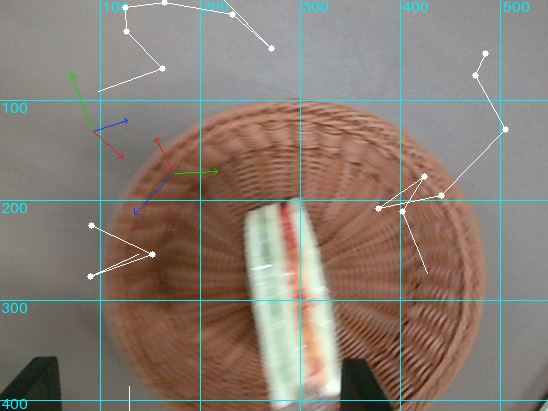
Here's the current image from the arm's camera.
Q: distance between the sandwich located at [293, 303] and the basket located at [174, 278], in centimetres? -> My estimate is 12.9 centimetres.
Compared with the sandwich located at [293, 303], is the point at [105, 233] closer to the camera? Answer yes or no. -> No
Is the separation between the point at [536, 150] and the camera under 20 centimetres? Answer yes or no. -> No
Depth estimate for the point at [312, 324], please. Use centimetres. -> Approximately 32.7 centimetres.
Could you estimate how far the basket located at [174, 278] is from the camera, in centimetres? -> Looks like 41.4 centimetres.
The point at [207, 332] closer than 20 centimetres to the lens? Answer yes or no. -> No
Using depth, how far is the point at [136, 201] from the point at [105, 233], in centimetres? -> ~8.1 centimetres
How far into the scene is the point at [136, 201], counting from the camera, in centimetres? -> 36.1 centimetres from the camera.
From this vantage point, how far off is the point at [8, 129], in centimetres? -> Around 40.4 centimetres.
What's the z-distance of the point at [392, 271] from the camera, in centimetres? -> Approximately 41.3 centimetres.
